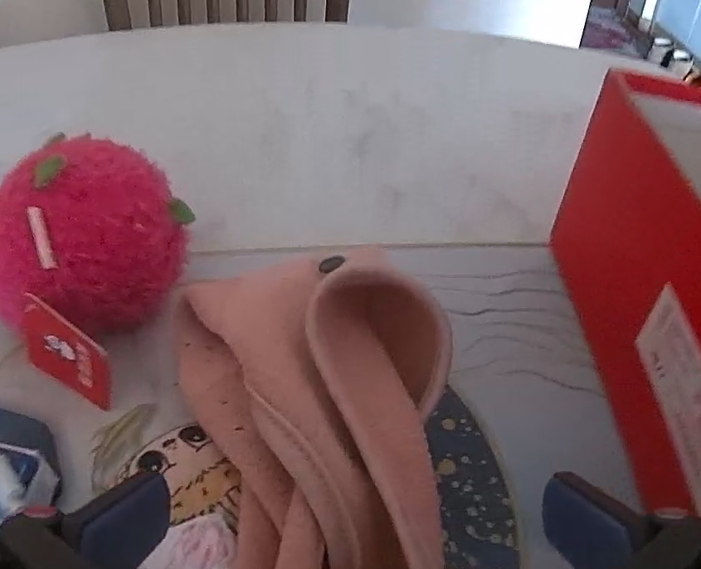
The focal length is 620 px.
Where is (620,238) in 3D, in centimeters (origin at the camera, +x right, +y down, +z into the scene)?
(11.0, -2.0, 23.6)

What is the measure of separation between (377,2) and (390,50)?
0.759 meters

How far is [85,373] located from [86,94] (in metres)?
0.275

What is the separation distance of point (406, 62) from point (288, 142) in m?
0.148

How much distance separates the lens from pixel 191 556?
0.562ft

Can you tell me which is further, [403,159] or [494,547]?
[403,159]

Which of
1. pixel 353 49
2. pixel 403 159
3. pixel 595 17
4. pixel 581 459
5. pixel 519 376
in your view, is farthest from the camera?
pixel 595 17

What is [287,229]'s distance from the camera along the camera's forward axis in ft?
1.041

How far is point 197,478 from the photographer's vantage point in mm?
188

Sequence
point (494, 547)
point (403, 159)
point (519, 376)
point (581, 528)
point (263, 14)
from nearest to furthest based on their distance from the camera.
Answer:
point (581, 528)
point (494, 547)
point (519, 376)
point (403, 159)
point (263, 14)

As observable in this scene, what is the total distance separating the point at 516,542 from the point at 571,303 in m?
0.130

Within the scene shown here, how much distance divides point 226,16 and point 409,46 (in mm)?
689

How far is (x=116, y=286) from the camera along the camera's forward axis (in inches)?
9.03

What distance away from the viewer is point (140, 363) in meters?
0.254

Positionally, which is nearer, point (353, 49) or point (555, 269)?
point (555, 269)

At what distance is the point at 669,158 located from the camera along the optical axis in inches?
7.65

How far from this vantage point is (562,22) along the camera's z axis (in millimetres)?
1200

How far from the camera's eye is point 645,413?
0.215 metres

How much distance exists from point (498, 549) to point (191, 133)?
0.302 meters

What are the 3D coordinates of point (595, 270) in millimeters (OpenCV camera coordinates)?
(110, -7, 263)

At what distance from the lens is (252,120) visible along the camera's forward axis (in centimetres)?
39.0

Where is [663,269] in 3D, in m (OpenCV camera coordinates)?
(0.112, -0.007, 0.202)

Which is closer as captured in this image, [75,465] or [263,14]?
[75,465]
